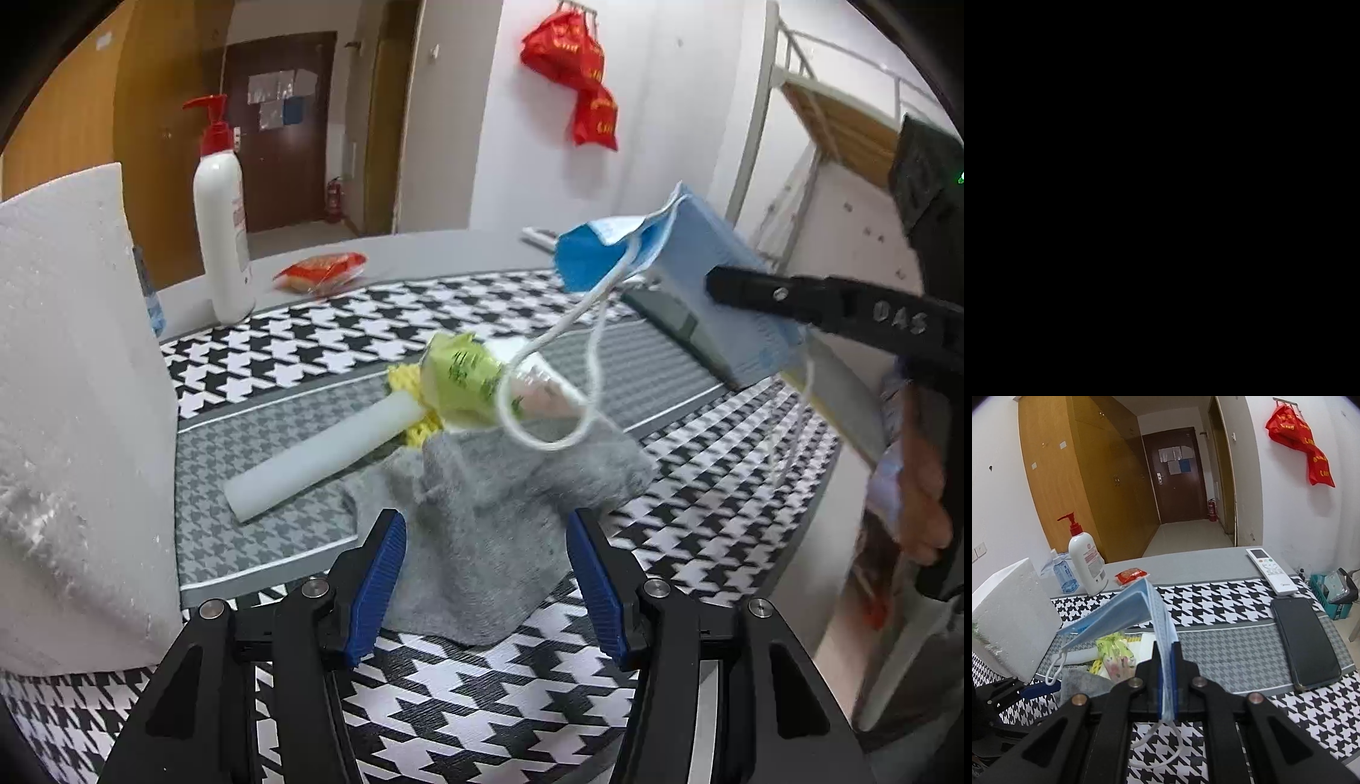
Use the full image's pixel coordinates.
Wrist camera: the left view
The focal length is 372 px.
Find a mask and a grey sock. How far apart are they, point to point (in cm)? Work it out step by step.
Mask: pixel (693, 284), depth ≈ 15.1 cm
Grey sock: pixel (500, 513), depth ≈ 14.4 cm
Gap in the image plane ≈ 14.0 cm
Depth gap = 15.1 − 14.4 = 0.7 cm
Distance = √(gap in the image plane² + depth gap²) = √(14.0² + 0.7²) = 14.0 cm
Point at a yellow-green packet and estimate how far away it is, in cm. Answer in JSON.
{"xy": [464, 380], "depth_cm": 16.7}
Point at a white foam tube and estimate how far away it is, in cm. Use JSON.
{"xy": [325, 453], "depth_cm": 16.5}
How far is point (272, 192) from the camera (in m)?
2.590
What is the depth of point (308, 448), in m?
0.162
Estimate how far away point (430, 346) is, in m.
0.175
